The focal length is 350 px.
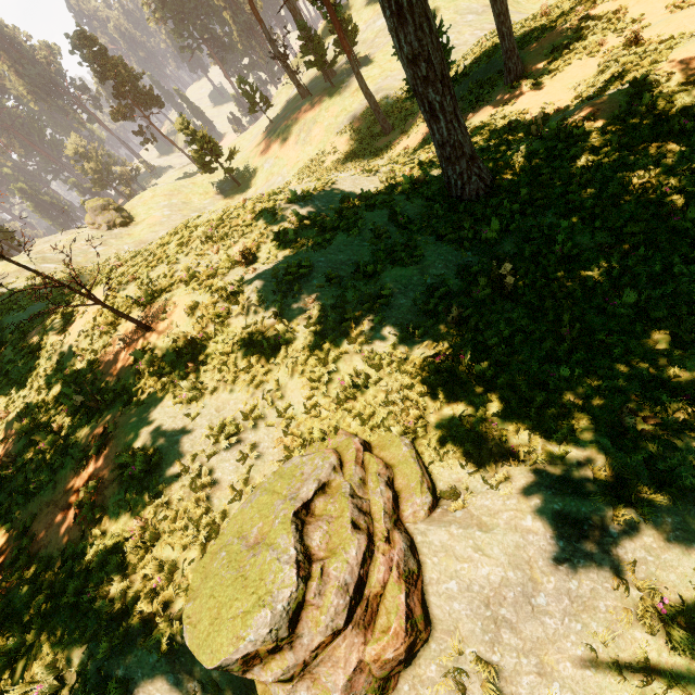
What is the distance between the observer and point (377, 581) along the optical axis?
13.9 ft

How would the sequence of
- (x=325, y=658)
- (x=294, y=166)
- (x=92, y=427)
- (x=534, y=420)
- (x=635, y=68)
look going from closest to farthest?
1. (x=325, y=658)
2. (x=534, y=420)
3. (x=92, y=427)
4. (x=635, y=68)
5. (x=294, y=166)

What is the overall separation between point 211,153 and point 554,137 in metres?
38.7

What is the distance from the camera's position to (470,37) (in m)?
33.4

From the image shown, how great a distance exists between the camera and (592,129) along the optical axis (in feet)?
33.4

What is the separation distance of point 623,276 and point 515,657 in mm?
7078

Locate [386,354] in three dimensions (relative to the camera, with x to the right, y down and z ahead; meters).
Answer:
(0.84, 0.15, 7.61)

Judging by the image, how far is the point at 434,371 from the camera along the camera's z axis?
6977mm

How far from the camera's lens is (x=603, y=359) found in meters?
6.11

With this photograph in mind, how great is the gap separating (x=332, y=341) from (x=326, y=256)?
3237 mm

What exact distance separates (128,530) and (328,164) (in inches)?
1313

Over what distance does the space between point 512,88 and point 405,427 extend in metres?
17.8

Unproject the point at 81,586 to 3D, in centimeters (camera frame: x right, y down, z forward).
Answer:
(-477, 430, 625)

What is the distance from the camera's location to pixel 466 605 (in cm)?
451

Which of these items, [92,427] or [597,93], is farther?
[597,93]

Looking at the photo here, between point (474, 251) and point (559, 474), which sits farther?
point (474, 251)

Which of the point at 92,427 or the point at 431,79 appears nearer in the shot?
the point at 431,79

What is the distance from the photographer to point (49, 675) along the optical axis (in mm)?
5234

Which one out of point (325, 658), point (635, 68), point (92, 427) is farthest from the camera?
point (635, 68)

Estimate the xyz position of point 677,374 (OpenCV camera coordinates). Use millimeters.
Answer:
(5331, 430, 5621)

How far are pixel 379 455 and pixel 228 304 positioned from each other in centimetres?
592

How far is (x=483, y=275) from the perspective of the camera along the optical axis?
870cm

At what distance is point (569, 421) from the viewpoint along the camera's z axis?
5.80m
